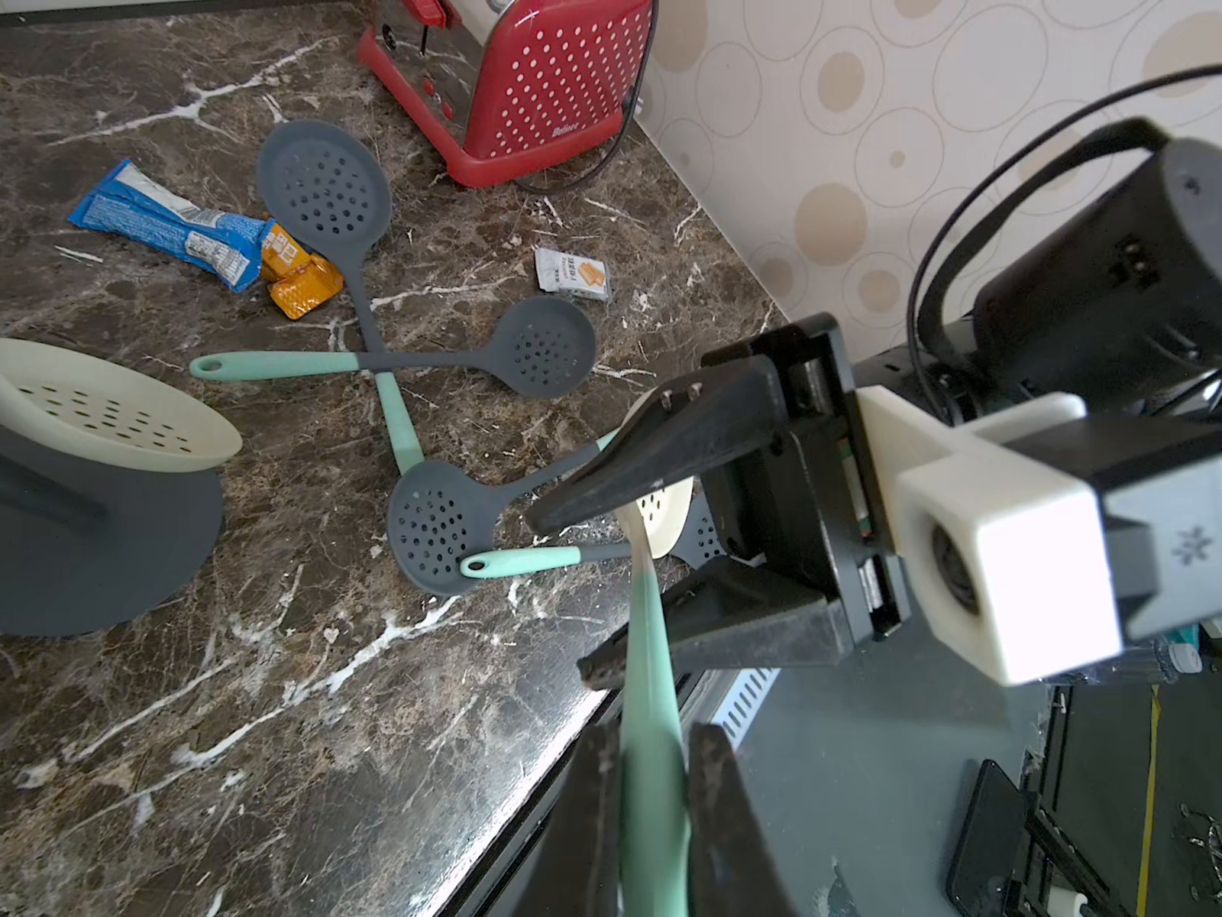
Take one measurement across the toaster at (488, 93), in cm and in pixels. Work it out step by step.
Actual size ≈ 26.8 cm
Opposite edges: (392, 93), (629, 93)
Size in the image = 629 - 392 = 237 px
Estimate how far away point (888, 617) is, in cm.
17.0
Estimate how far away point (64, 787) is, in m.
0.295
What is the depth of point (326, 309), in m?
0.452
